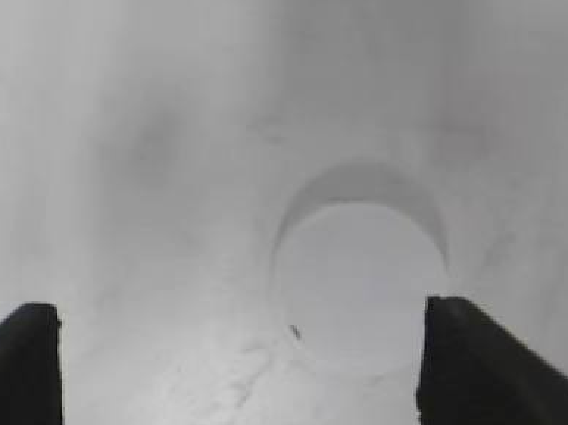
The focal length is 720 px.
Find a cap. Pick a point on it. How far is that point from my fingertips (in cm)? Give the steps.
Where the fingertips would meet: pixel (242, 355), depth ≈ 12.1 cm
Cap: pixel (358, 265), depth ≈ 15.2 cm
Forward = object depth − fingertip depth = 15.2 − 12.1 = 3.1 cm
Right of the fingertips ≈ 2.4 cm
Down from the fingertips ≈ -1.3 cm
Total distance = √(forward² + right² + down²) = √(3.1² + 2.4² + (-1.3)²) = 4.1 cm
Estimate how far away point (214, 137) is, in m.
0.15
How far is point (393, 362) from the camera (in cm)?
15.5
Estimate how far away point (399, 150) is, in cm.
14.8
